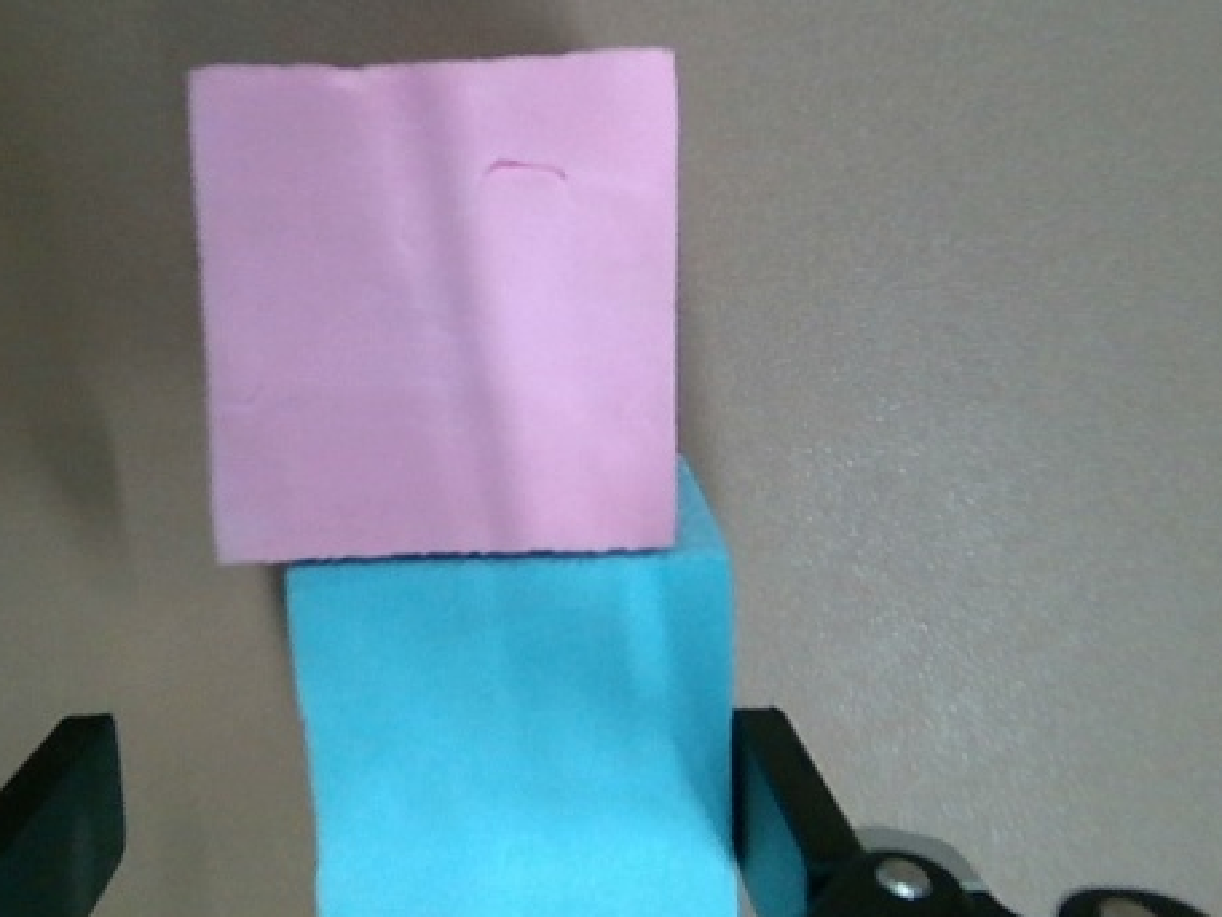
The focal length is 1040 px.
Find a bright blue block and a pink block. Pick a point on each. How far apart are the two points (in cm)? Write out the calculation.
Bright blue block: pixel (518, 717), depth ≈ 13.8 cm
Pink block: pixel (440, 237), depth ≈ 12.8 cm
Gap across the image ≈ 6.4 cm
Depth gap = 13.8 − 12.8 = 1.0 cm
Distance = √(gap across the image² + depth gap²) = √(6.4² + 1.0²) = 6.5 cm
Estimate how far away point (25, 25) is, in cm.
18.8
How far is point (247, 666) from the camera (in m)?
0.200
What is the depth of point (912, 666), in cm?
19.2
